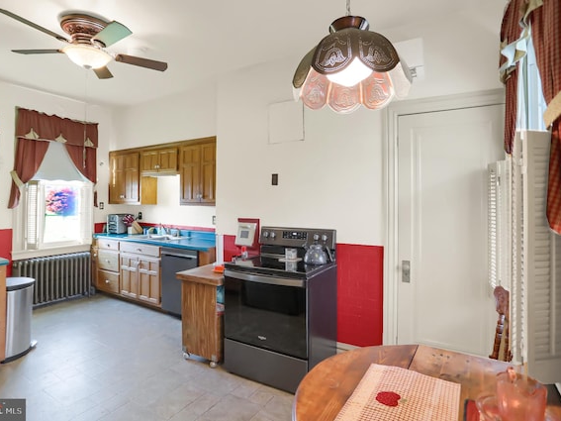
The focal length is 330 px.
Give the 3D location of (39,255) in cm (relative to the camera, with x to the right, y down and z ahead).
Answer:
(-321, 59, 429)

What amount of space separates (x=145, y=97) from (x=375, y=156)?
3476 mm

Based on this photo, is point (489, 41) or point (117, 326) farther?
point (117, 326)

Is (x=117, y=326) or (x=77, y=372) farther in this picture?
(x=117, y=326)

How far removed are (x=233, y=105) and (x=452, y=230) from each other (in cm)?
243

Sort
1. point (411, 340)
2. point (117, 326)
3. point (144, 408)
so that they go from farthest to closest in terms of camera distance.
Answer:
point (117, 326) > point (411, 340) > point (144, 408)

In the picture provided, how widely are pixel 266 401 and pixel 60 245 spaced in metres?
3.84

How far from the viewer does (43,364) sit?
2795mm

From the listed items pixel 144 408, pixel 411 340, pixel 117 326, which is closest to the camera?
pixel 144 408

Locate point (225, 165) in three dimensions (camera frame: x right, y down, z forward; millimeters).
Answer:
(-609, -487, 3572)

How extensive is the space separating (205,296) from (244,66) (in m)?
2.33

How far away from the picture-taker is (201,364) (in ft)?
9.39

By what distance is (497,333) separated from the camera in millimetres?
1704

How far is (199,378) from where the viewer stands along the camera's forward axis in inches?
103

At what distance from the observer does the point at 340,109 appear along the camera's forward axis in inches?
65.6

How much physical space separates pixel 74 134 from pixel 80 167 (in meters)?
0.48

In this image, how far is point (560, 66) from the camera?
1065mm

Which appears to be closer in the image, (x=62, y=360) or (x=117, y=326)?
(x=62, y=360)

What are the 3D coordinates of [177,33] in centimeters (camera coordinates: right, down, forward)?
(-87, -149, 275)

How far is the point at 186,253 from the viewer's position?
383 cm

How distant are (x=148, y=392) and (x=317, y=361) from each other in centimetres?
127

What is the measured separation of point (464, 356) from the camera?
1.43 metres

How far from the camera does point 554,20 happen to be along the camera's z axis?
1.08m
